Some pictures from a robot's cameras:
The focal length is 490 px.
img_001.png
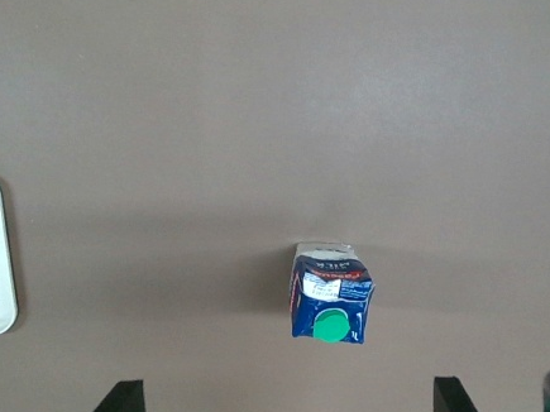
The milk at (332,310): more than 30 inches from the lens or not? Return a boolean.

False

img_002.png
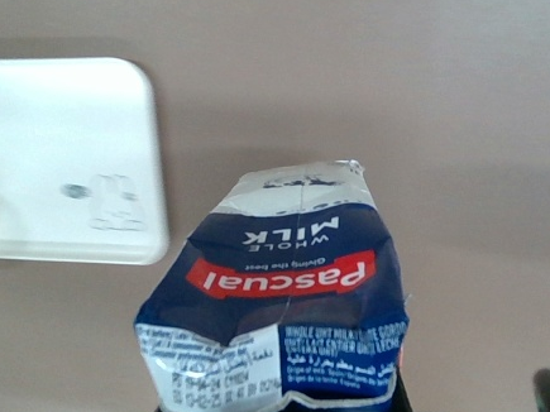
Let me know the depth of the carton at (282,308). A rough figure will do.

Around 5 inches.

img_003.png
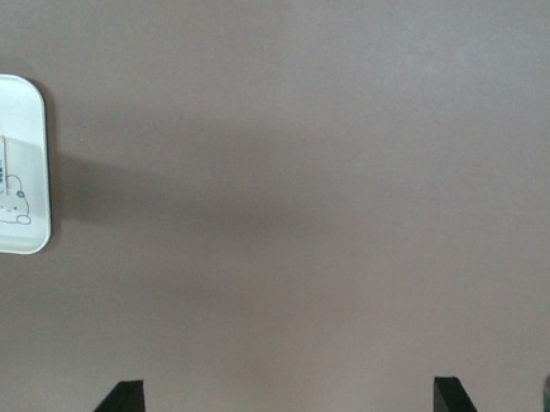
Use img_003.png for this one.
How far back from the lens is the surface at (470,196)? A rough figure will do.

Around 22 inches.

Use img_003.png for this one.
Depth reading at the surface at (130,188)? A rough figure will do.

Around 24 inches.

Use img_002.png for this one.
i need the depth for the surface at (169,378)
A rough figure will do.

Around 4 inches.

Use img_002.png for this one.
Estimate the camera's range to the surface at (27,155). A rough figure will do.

Around 22 inches.

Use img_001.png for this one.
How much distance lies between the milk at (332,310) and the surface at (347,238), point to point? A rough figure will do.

Around 8 inches.

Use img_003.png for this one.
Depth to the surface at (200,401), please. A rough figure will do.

Around 27 inches.

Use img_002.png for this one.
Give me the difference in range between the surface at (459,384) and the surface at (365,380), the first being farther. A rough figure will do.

Around 16 inches.

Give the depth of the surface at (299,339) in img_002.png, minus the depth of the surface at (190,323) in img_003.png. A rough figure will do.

-22 inches.

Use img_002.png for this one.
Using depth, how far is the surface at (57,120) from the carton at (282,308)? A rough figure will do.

Around 19 inches.

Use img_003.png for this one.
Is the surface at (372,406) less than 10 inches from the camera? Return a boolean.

False

